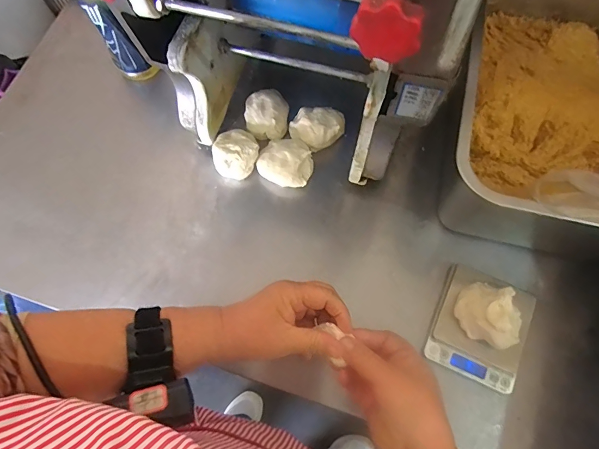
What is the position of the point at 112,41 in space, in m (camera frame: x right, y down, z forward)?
(-0.267, -0.262, 0.557)

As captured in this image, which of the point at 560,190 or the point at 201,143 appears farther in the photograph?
the point at 201,143

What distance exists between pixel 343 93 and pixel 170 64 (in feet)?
0.784

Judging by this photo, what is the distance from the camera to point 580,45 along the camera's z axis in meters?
0.520

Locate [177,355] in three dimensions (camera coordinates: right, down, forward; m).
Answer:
(-0.106, 0.114, 0.337)

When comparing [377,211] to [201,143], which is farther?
[377,211]

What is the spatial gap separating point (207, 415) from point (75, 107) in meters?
0.505

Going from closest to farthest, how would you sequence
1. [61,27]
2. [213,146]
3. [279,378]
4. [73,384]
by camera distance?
[73,384]
[279,378]
[213,146]
[61,27]

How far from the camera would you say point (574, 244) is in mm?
481

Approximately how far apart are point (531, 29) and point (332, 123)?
30.6 centimetres

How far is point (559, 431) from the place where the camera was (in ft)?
1.601

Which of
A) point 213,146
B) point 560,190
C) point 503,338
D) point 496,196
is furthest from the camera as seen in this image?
point 213,146

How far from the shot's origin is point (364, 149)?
18.63 inches

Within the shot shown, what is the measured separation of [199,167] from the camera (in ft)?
1.847

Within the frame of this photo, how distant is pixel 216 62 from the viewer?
483 mm

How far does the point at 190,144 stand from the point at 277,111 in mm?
138

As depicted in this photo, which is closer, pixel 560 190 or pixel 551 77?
pixel 560 190

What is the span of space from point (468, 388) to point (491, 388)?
0.025 meters

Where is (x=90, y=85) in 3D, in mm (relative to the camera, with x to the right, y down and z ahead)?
(-340, -226, 631)

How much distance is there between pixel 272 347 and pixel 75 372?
0.509ft

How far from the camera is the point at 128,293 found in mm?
492

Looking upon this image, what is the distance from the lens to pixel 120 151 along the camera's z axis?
1.963 ft

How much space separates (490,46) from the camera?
50.9cm
